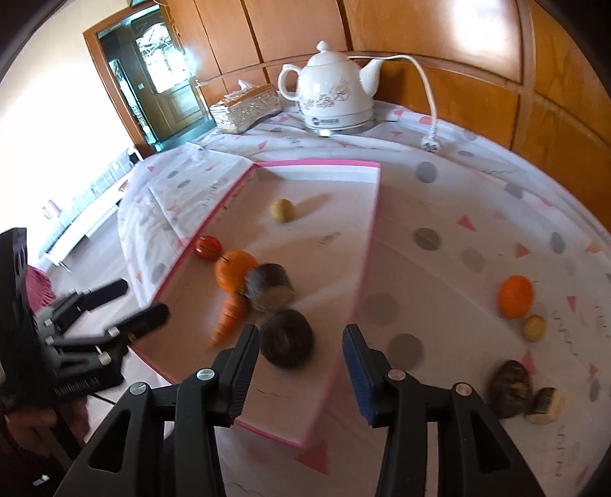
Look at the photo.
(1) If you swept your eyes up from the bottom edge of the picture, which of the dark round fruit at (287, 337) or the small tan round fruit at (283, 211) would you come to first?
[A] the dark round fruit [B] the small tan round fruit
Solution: A
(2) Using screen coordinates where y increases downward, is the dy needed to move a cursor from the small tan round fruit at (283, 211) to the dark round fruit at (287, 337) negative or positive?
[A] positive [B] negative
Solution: A
